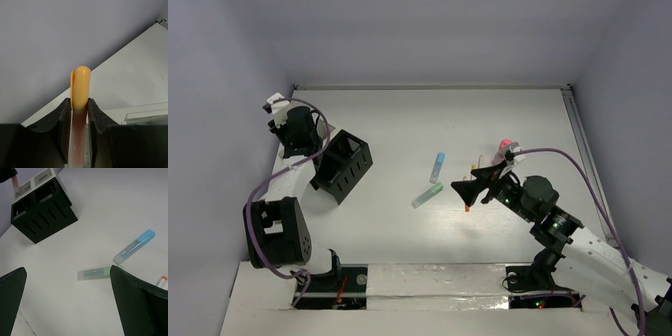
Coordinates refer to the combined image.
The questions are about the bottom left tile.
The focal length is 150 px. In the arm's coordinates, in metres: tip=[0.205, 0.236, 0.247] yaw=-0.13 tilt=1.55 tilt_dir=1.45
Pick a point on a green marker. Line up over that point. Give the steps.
Green marker: at (98, 273)
Going straight down, the gripper lands at: (117, 318)
Error right in the picture ~ -0.024 m
Error up in the picture ~ 0.104 m
Picture right, in the arm's axes = (cos(yaw), sin(yaw)) = (cos(-0.13), sin(-0.13)) = (0.992, -0.130)
Picture up, in the arm's axes = (-sin(yaw), cos(yaw)) = (0.130, 0.992)
Move = error right * picture right + error up * picture up = -0.024 * (0.992, -0.130) + 0.104 * (0.130, 0.992) = (-0.010, 0.106) m
New position = tip + move = (0.205, 0.236) + (-0.010, 0.106) = (0.195, 0.342) m
Length of the move = sqrt((-0.010)**2 + 0.106**2) = 0.106 m
Lined up to begin with (within 0.02 m)? 0.106 >= 0.02, so no
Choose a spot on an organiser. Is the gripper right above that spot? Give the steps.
Organiser: at (44, 214)
Going straight down, the gripper lands at: (117, 318)
Error right in the picture ~ -0.147 m
Error up in the picture ~ 0.300 m
Picture right, in the arm's axes = (cos(yaw), sin(yaw)) = (cos(-0.13), sin(-0.13)) = (0.992, -0.130)
Picture up, in the arm's axes = (-sin(yaw), cos(yaw)) = (0.130, 0.992)
Move = error right * picture right + error up * picture up = -0.147 * (0.992, -0.130) + 0.300 * (0.130, 0.992) = (-0.107, 0.317) m
New position = tip + move = (0.205, 0.236) + (-0.107, 0.317) = (0.098, 0.553) m
Length of the move = sqrt((-0.107)**2 + 0.317**2) = 0.335 m
Lined up (within 0.02 m)? 0.335 >= 0.02, so no
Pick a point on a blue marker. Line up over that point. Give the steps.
Blue marker: at (134, 246)
Going straight down, the gripper lands at: (117, 318)
Error right in the picture ~ 0.076 m
Error up in the picture ~ 0.152 m
Picture right, in the arm's axes = (cos(yaw), sin(yaw)) = (cos(-0.13), sin(-0.13)) = (0.992, -0.130)
Picture up, in the arm's axes = (-sin(yaw), cos(yaw)) = (0.130, 0.992)
Move = error right * picture right + error up * picture up = 0.076 * (0.992, -0.130) + 0.152 * (0.130, 0.992) = (0.095, 0.141) m
New position = tip + move = (0.205, 0.236) + (0.095, 0.141) = (0.300, 0.377) m
Length of the move = sqrt(0.095**2 + 0.141**2) = 0.170 m
Lined up to begin with (within 0.02 m)? 0.170 >= 0.02, so no
